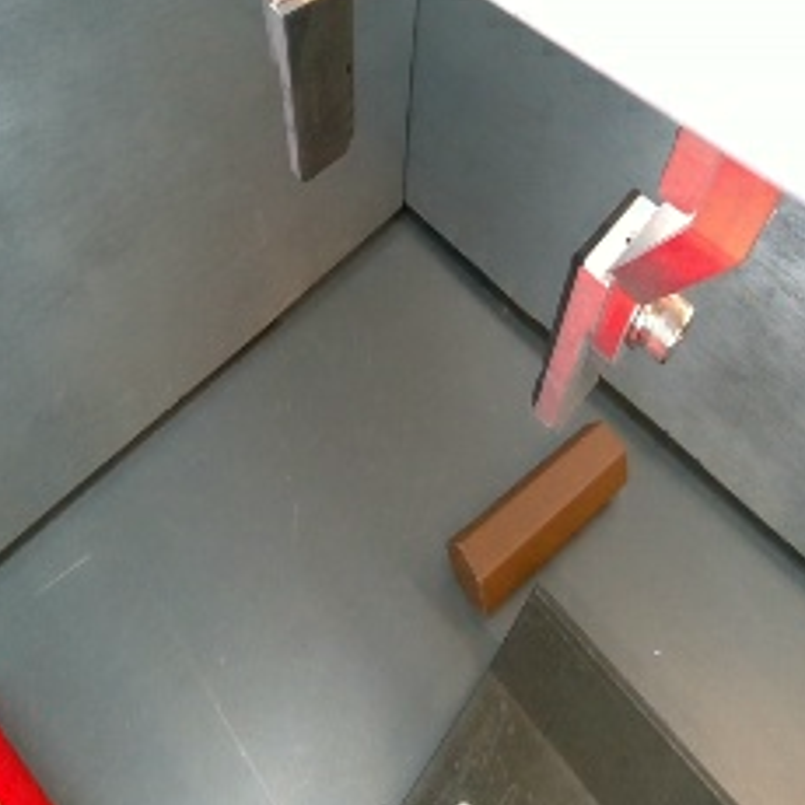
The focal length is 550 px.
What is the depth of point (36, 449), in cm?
29.3
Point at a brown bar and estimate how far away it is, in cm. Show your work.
Position in the image: (495, 554)
Endpoints: (462, 582), (622, 446)
Span in pixels = √((622 - 462)² + (582 - 446)²) = 210 px
Physical span ≈ 10.2 cm
Depth = focal length · physical span / span in pixels = 550 · 10.2 / 210 = 26.7 cm
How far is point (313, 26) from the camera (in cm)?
12.5
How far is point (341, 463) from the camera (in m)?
0.320
